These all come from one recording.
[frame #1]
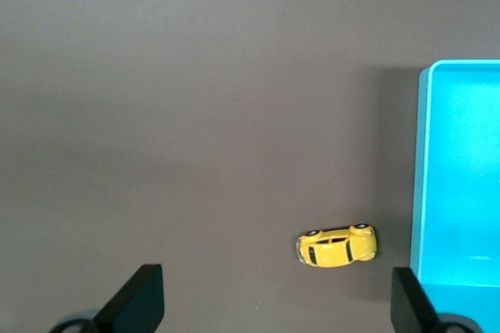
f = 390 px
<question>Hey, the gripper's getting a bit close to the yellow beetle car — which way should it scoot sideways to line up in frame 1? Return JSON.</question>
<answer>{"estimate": "right"}</answer>
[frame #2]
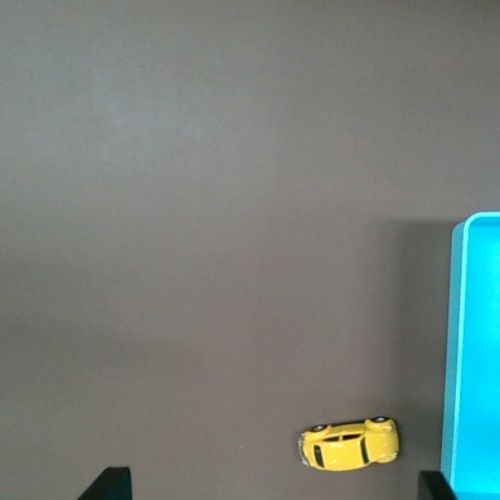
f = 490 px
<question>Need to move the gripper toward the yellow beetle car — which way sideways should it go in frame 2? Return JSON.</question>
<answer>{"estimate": "right"}</answer>
